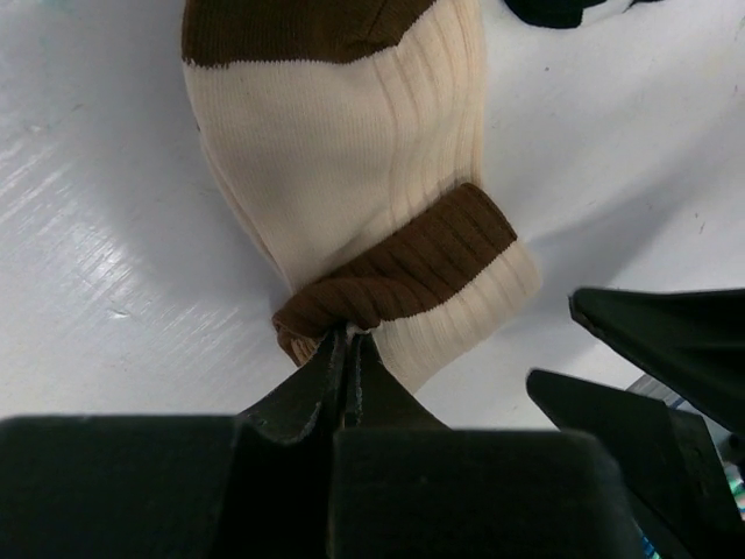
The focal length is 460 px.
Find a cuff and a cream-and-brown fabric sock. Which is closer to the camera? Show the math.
Cuff: at (435, 285), depth ~ 14.5 cm
Cream-and-brown fabric sock: at (340, 107), depth ~ 11.7 cm
Compare the depths: 11.7 < 14.5
Answer: cream-and-brown fabric sock
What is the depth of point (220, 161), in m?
0.11
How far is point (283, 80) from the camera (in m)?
0.11
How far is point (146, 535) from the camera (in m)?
0.03
